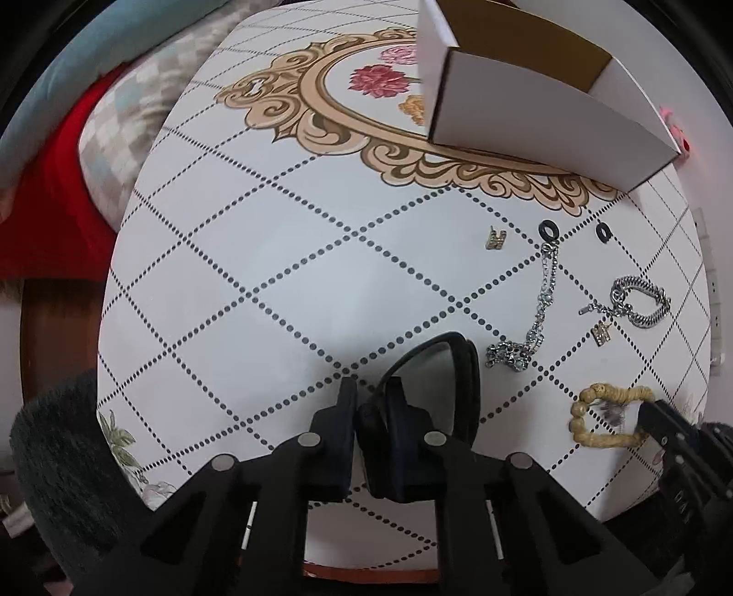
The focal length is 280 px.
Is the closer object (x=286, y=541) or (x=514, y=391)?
(x=286, y=541)

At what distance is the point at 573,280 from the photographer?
0.439 feet

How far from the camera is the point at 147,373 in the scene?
5.21 inches

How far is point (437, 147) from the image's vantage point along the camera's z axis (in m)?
0.15

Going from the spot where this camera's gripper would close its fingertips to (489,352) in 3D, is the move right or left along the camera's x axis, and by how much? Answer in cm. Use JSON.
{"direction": "right", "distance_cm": 6.0}

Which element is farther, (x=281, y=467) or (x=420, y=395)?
(x=420, y=395)

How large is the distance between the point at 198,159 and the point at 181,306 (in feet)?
0.35

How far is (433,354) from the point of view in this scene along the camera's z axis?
0.430 feet

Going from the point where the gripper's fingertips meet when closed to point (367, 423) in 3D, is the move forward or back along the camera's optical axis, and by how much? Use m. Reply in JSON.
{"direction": "back", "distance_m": 0.024}

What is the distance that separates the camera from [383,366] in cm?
13.1

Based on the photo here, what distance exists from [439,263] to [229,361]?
0.12m

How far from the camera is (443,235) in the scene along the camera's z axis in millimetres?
138

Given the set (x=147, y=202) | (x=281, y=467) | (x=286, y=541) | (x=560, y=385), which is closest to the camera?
(x=286, y=541)

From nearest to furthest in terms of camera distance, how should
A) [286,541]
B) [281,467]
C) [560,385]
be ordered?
1. [286,541]
2. [281,467]
3. [560,385]

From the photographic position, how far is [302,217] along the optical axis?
141 mm

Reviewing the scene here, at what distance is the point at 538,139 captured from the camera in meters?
0.12

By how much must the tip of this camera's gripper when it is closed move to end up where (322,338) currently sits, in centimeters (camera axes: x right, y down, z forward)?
(-2.2, -2.2, 0.3)

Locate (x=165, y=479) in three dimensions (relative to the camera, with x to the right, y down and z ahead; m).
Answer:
(-0.134, 0.110, 0.123)

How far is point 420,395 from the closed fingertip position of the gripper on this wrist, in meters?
0.03

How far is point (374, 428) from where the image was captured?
10.5 centimetres

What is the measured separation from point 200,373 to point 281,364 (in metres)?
0.05

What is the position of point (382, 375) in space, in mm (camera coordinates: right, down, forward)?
(7, 30, 130)

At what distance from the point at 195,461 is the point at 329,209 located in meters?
0.17

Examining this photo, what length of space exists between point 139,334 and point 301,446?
0.14 m

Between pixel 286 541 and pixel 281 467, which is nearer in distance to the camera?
pixel 286 541

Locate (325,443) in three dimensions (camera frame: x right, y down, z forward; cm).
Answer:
(-1.4, 4.1, 8.1)

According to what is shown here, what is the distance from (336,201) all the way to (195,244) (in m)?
0.09
